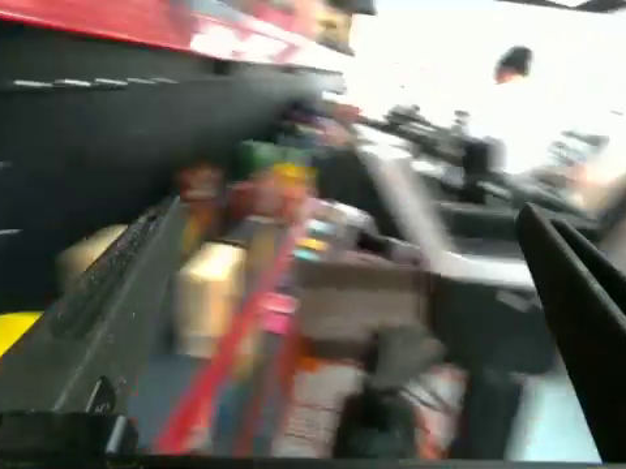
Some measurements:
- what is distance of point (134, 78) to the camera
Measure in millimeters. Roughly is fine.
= 782
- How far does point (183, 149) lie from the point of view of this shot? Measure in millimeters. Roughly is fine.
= 1019
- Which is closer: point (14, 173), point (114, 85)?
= point (14, 173)
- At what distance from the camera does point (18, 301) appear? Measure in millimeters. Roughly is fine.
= 626
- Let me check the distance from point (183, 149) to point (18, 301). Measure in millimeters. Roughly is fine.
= 511
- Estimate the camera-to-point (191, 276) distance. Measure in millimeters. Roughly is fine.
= 645
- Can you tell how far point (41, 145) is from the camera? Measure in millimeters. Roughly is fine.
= 605
